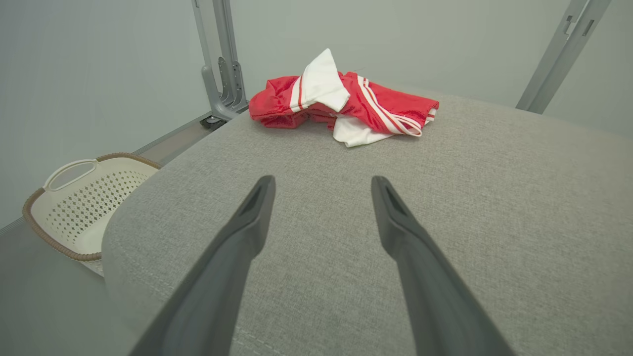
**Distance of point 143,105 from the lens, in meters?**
It's 0.715 meters away.

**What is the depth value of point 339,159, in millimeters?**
270 millimeters from the camera.

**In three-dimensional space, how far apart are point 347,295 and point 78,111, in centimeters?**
About 76.9 centimeters, straight-line.

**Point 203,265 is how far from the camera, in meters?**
Roughly 0.064 meters from the viewpoint.

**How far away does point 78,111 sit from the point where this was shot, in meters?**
About 0.572 meters from the camera.

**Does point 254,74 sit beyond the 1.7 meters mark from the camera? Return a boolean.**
False

